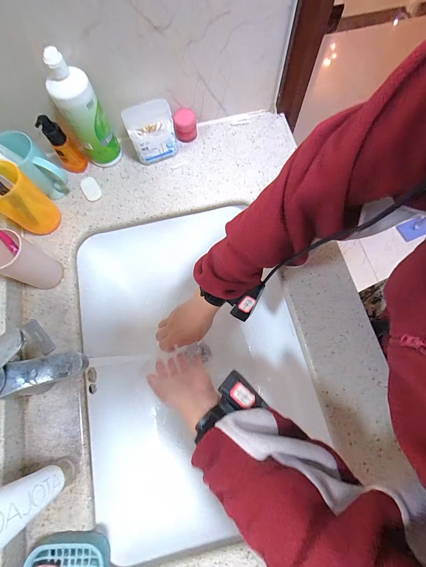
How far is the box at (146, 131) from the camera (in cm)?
50.9
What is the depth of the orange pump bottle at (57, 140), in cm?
49.3
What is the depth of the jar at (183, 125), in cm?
54.5
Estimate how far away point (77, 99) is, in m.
0.432
